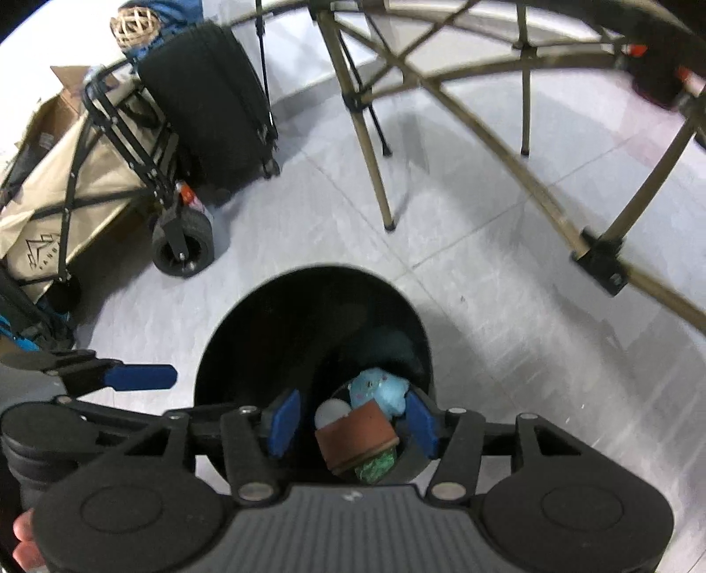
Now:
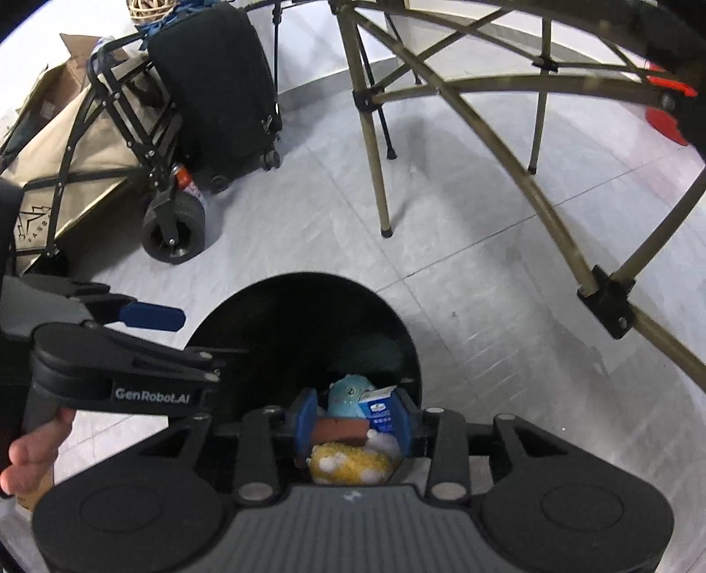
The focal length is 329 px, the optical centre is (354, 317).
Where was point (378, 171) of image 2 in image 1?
[375, 168]
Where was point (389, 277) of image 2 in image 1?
[397, 270]
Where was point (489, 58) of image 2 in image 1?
[470, 48]
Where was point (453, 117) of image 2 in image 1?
[442, 109]
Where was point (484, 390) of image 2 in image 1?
[498, 370]
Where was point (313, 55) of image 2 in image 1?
[301, 63]
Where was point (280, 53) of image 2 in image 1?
[268, 64]
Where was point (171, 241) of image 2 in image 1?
[181, 256]
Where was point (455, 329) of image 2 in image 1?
[465, 312]
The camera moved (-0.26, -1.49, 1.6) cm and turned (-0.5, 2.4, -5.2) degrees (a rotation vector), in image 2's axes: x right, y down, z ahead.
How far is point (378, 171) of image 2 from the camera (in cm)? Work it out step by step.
Match in image 1: (375, 168)
Lens distortion: too large to triangulate
Estimated depth: about 50.5 cm
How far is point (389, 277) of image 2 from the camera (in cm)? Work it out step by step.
Match in image 1: (397, 270)
Lens distortion: small
With the camera's turn undone = (397, 270) rotated by (0.5, -2.4, 5.2) degrees = (387, 271)
Parallax in y = 271 - 277 = -6 px, too small to triangulate
Estimated depth: about 60.0 cm
